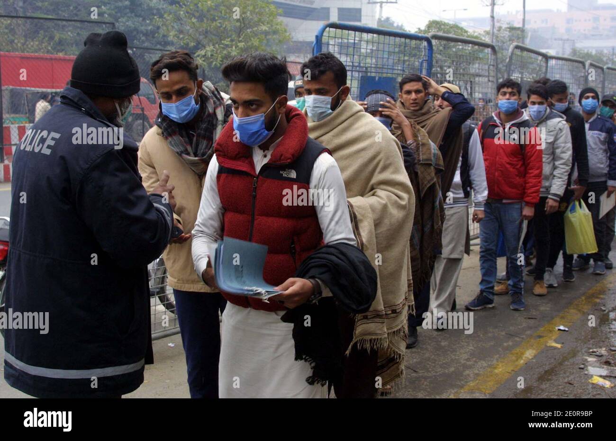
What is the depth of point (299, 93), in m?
6.781
